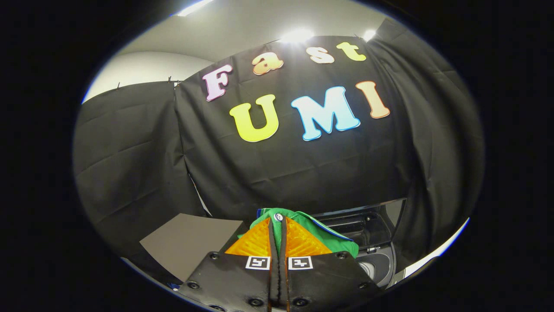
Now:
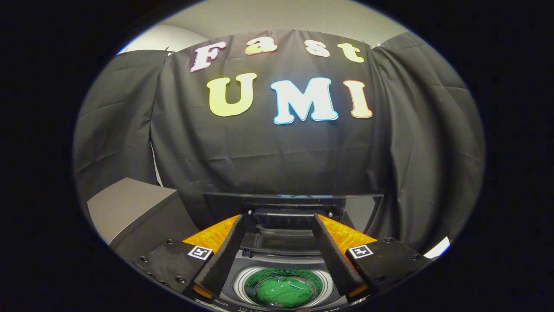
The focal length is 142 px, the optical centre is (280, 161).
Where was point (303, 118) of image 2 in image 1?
[329, 130]
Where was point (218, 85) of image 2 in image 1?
[241, 111]
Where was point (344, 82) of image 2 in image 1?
[356, 85]
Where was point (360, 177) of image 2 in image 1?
[391, 173]
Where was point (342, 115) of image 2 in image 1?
[363, 119]
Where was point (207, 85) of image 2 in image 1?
[230, 113]
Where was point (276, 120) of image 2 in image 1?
[305, 137]
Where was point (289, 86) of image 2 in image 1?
[308, 102]
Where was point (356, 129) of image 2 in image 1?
[378, 130]
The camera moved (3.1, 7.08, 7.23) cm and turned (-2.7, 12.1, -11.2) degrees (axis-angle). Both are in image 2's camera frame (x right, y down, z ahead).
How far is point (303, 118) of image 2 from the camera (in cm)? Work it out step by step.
Match in image 1: (329, 130)
Lens distortion: too large to triangulate
Depth ≈ 73.4 cm
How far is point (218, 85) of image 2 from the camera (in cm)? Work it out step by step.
Match in image 1: (241, 111)
Lens distortion: too large to triangulate
Depth ≈ 70.8 cm
